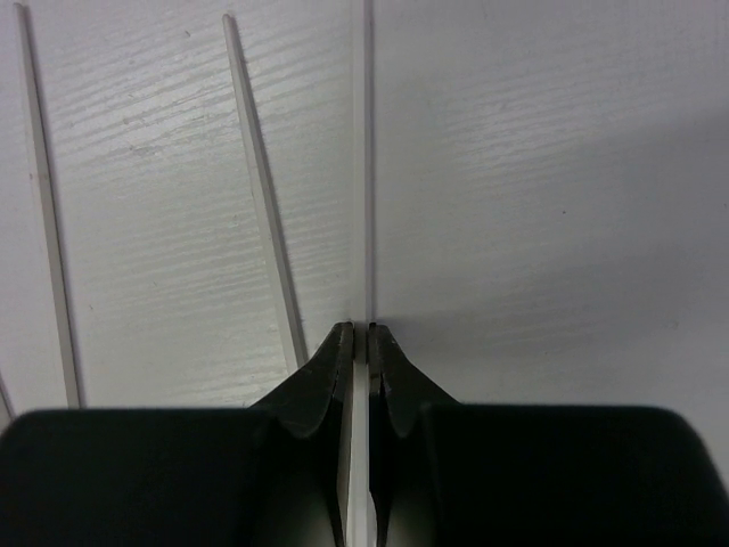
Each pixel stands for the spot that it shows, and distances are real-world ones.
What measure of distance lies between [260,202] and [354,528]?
13.6cm

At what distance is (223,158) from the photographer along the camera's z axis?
5.49 inches

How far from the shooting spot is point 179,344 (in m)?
0.159

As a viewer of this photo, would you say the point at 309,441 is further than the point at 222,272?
No

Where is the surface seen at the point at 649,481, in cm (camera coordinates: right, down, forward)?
(2.0, 1.4, 3.0)

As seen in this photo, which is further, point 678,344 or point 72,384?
point 72,384

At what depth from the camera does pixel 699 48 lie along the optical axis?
119mm

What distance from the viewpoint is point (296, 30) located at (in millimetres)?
128

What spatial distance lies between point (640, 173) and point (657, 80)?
0.025 m

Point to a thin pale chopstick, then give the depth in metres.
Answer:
[361,171], 0.136 metres

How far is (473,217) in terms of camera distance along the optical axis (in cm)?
13.7

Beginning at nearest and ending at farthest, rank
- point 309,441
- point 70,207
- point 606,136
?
point 309,441
point 606,136
point 70,207

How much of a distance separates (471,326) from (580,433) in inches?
4.56

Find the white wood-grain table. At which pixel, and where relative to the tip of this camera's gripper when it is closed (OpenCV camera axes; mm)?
[547,171], offset (55, -50, -18)

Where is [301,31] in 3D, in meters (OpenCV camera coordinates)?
(-0.017, -0.069, 0.128)

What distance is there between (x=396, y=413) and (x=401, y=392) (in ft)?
0.040

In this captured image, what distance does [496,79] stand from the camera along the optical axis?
0.126 meters

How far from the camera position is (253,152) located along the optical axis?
0.138 m

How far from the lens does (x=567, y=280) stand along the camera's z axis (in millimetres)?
139
